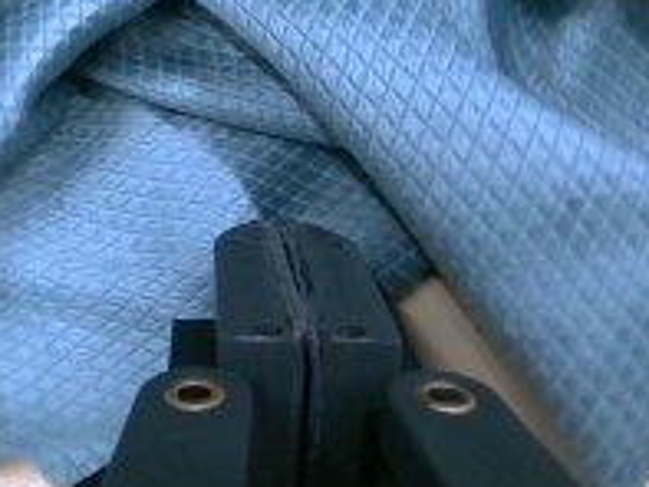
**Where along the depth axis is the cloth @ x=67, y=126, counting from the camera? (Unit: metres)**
Approximately 0.104 metres

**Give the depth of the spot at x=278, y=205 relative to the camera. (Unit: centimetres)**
Approximately 10.4 centimetres

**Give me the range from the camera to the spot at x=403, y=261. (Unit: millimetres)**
Approximately 102 millimetres

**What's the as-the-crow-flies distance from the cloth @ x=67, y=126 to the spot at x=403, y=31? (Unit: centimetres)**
Approximately 5.0 centimetres

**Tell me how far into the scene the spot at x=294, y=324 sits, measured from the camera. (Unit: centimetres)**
Approximately 7.9 centimetres

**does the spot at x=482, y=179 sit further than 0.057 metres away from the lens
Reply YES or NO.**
YES

